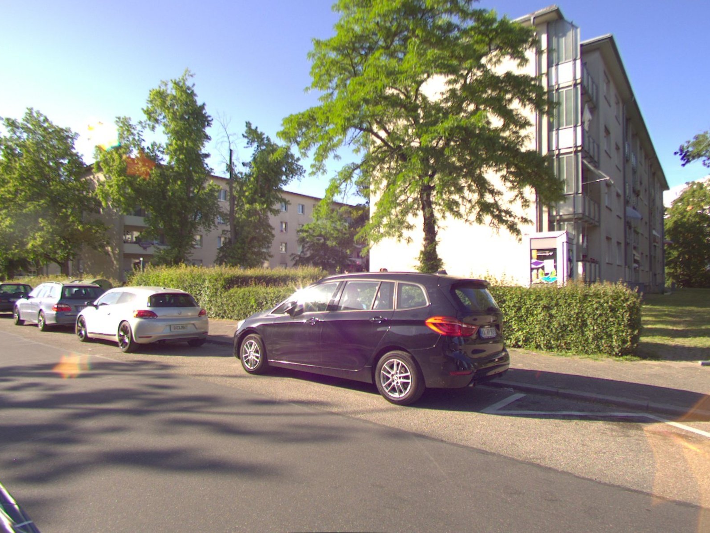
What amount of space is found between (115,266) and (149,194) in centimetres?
1056

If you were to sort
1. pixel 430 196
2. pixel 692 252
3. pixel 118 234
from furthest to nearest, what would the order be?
pixel 692 252 → pixel 118 234 → pixel 430 196

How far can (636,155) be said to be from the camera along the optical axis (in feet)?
107

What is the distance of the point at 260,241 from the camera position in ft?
124

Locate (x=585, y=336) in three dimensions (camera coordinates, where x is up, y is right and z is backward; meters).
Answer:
(-1.28, 4.36, -8.57)

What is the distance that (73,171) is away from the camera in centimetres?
4016

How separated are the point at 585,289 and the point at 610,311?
1.87 feet

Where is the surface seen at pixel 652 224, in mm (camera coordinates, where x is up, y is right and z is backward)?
(3751, 27013, -41320)

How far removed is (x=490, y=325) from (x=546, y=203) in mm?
11943

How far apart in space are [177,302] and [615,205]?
22970mm

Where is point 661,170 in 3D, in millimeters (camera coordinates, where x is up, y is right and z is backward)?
(9095, 29840, -44288)

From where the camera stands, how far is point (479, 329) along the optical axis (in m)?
5.15

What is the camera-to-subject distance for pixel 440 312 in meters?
5.22

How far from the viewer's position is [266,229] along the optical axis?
36.5 meters

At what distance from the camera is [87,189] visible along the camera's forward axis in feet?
137

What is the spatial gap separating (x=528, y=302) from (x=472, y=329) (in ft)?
15.0

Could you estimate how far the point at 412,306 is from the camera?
5.43 meters

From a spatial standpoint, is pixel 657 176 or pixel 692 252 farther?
pixel 692 252

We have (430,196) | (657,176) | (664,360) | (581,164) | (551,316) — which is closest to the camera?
(664,360)

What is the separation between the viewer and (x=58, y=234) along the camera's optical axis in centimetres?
3514

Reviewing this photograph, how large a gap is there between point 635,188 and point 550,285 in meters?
26.1

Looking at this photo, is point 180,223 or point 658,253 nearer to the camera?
point 180,223

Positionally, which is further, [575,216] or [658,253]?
[658,253]
